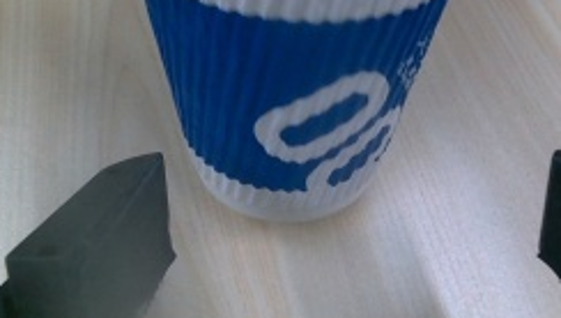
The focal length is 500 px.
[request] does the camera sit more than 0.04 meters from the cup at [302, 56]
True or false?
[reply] true
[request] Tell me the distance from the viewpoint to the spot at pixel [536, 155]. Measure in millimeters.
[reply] 159
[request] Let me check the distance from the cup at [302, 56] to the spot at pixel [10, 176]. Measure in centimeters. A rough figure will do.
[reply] 13
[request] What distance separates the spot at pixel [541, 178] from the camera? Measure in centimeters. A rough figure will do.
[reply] 16
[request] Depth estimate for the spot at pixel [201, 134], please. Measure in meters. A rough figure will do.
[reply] 0.13
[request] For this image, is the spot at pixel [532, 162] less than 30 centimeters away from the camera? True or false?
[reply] true
